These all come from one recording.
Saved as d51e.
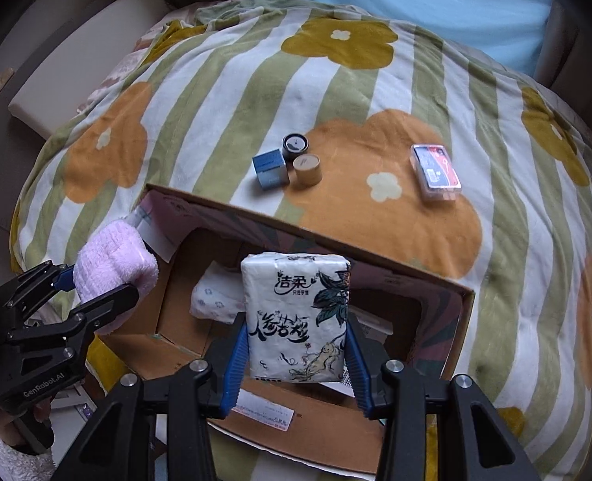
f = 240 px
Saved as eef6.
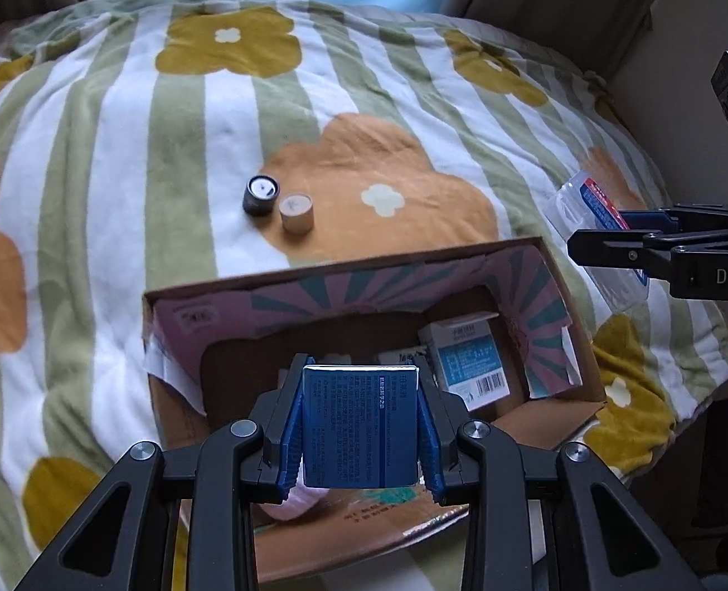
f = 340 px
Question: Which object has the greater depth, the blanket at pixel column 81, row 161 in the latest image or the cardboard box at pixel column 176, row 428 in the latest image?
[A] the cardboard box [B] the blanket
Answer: [B]

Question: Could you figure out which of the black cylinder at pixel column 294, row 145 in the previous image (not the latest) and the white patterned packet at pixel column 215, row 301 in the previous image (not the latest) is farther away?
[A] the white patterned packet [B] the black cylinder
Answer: [B]

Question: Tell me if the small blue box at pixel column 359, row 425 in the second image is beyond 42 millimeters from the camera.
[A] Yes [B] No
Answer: [A]

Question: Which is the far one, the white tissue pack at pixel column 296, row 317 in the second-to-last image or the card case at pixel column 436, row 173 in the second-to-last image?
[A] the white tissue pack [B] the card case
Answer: [B]

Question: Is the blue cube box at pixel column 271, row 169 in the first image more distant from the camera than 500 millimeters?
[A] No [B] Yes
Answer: [A]

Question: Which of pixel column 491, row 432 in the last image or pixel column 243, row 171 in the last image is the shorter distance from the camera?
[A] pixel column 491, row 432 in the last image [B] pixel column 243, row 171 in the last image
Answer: [A]

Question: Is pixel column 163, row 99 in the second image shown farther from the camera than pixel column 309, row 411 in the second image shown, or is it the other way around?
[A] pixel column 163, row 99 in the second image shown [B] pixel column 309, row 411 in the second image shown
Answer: [A]

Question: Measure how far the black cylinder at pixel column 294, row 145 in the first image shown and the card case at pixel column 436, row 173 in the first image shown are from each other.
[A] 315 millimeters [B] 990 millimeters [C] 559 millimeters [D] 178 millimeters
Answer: [D]

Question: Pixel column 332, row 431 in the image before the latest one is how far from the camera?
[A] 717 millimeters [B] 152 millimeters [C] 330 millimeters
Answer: [B]

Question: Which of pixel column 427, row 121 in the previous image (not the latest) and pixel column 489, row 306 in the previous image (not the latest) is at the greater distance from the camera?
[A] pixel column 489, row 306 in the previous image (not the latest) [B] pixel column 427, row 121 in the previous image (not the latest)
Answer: [B]

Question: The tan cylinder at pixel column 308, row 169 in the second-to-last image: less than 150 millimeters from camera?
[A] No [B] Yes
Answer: [A]

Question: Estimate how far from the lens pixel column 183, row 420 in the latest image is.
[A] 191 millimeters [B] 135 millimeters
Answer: [A]

